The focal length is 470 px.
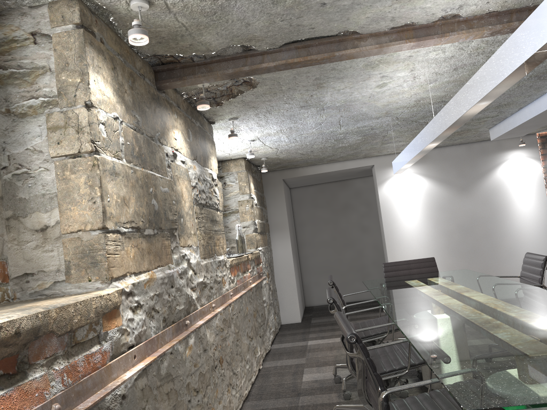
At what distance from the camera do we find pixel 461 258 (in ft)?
20.9

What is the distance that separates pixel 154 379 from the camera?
1.91 meters

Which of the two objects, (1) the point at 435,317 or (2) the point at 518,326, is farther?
(1) the point at 435,317

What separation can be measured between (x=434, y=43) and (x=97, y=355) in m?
2.10

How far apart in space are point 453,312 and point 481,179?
4.60 metres

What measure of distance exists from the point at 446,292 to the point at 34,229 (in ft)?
7.83

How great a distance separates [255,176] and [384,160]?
187 centimetres

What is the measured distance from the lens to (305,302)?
25.9 ft

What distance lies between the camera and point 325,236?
7.94 m

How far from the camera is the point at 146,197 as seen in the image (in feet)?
6.89

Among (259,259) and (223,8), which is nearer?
(223,8)

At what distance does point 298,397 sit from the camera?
3.49 metres

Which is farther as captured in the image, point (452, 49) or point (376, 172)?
point (376, 172)

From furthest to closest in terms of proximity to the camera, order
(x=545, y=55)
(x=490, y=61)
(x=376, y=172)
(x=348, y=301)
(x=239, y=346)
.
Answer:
(x=348, y=301) > (x=376, y=172) > (x=239, y=346) > (x=490, y=61) > (x=545, y=55)

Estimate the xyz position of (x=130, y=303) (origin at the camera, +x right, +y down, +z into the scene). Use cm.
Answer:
(-54, 37, 179)

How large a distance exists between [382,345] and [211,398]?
116 cm

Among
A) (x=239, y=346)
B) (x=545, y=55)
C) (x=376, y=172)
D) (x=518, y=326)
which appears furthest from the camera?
(x=376, y=172)

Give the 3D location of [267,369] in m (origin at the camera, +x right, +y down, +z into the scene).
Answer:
(-0.05, 1.52, 4.36)

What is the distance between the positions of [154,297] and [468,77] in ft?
8.82

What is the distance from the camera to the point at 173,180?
256 cm

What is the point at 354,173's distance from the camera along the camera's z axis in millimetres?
7297

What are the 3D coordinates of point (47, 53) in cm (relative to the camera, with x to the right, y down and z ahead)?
(-83, -56, 174)

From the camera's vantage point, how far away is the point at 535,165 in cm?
635
